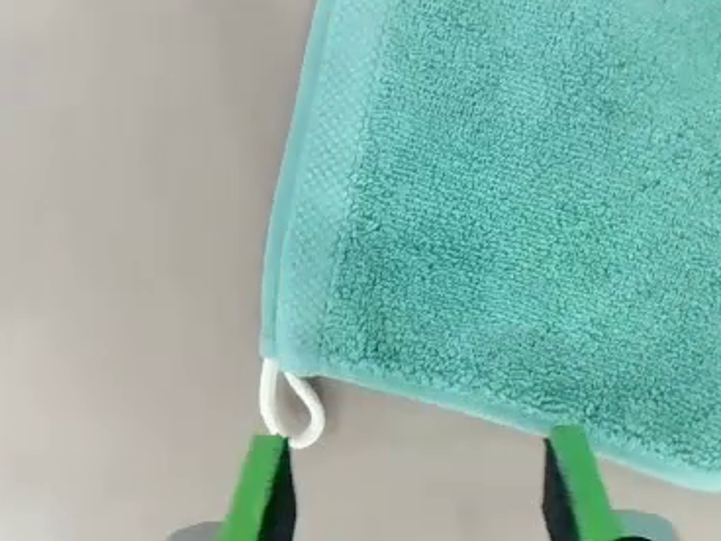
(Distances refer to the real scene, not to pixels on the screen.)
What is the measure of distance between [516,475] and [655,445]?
0.163ft

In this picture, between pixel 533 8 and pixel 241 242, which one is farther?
pixel 241 242

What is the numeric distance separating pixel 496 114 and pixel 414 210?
1.48 inches

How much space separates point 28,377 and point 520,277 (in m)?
0.186

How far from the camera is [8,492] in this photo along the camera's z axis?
276 mm

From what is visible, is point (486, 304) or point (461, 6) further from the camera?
point (486, 304)

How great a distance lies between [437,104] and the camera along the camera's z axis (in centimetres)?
20.0

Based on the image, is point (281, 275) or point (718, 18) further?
point (281, 275)

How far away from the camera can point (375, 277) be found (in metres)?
0.219

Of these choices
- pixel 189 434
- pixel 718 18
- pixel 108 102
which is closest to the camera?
pixel 718 18

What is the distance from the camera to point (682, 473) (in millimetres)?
226

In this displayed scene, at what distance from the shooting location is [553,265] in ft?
0.689

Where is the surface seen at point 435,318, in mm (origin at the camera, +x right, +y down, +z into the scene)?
(23, 15, 221)

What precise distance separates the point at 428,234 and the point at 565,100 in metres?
0.057

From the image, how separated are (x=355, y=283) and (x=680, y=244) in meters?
0.102

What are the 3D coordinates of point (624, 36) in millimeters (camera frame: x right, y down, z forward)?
(74, -67, 186)

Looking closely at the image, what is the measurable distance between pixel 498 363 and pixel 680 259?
67 mm

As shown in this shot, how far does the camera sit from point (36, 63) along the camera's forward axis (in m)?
0.214

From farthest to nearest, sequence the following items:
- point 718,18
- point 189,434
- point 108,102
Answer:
1. point 189,434
2. point 108,102
3. point 718,18

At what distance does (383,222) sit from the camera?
21.3 centimetres

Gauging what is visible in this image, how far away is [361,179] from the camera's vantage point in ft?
0.690

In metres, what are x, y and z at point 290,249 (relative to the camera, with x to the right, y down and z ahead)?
(-0.022, -0.006, 0.220)

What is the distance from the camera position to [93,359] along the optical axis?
0.246 metres
